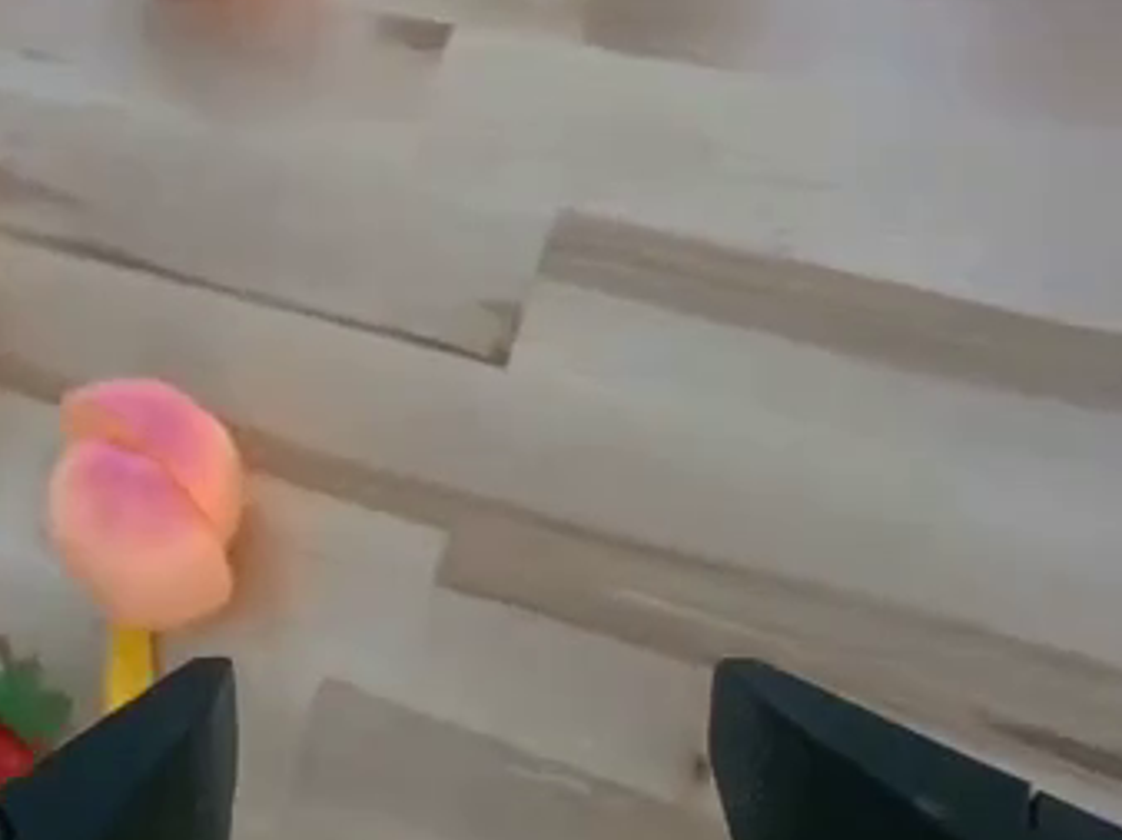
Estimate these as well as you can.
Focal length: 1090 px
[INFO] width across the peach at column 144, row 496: 4.6 centimeters
